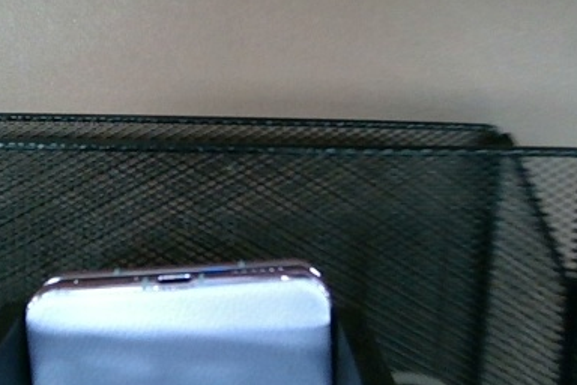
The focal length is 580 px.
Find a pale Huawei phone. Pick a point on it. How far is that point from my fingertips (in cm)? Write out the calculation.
Where the fingertips would meet: pixel (187, 328), depth ≈ 16.4 cm
Pale Huawei phone: pixel (179, 378), depth ≈ 13.9 cm
Ahead = object depth - fingertip depth = 13.9 - 16.4 = -2.5 cm
Right of the fingertips ≈ 0.0 cm
Down from the fingertips ≈ 0.3 cm
Straight-line distance = √(ahead² + right² + down²) = √((-2.5)² + 0.0² + 0.3²) = 2.5 cm
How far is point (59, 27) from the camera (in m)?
0.24
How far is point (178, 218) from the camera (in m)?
0.25
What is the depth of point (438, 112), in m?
0.25
